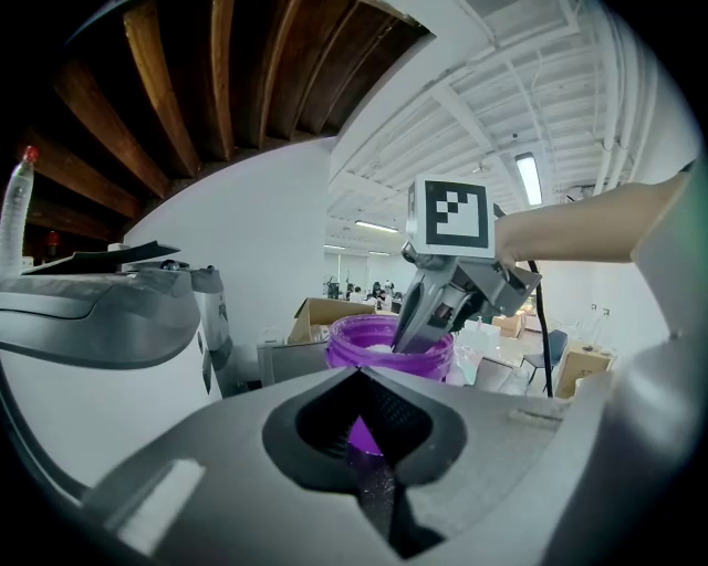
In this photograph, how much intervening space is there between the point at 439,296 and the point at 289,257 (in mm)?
1423

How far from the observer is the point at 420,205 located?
4.41 inches

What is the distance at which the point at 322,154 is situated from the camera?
137.4 cm

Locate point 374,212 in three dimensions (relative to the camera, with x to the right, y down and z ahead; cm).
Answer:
(42.8, -161.8, 356.7)

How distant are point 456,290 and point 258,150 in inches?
64.25

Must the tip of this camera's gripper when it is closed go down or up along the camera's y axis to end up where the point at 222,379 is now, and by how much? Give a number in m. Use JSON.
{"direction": "down", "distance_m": 0.442}

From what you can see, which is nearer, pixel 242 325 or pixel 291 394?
pixel 291 394

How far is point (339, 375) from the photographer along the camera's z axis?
95mm

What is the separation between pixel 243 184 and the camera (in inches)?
41.16

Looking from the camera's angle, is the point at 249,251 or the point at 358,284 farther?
the point at 358,284

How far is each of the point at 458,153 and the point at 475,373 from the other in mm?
2289

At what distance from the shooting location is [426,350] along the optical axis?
16.0 centimetres

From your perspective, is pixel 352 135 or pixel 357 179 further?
pixel 357 179

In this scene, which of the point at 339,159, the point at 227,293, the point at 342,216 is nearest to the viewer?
the point at 227,293

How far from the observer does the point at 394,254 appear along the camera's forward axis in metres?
5.399

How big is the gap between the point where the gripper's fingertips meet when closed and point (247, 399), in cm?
7.7

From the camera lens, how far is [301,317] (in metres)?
0.946

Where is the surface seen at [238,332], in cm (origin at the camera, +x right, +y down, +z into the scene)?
(-96.4, 39.5, 118.4)

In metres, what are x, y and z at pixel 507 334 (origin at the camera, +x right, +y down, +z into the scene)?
(3.843, 1.269, 3.265)

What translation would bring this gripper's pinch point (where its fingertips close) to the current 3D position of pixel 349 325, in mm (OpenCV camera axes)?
(-19, 15, 161)

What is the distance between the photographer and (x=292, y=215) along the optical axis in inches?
52.55

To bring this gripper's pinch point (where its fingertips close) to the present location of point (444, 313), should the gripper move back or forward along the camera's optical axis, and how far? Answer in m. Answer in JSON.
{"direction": "forward", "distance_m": 0.031}

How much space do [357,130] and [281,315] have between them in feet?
5.808

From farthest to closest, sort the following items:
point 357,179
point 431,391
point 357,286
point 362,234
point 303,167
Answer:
point 357,286 > point 362,234 > point 357,179 > point 303,167 > point 431,391

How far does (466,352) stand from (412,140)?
2061 millimetres

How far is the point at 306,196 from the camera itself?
138.1 cm

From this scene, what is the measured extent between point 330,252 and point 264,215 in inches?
164.12
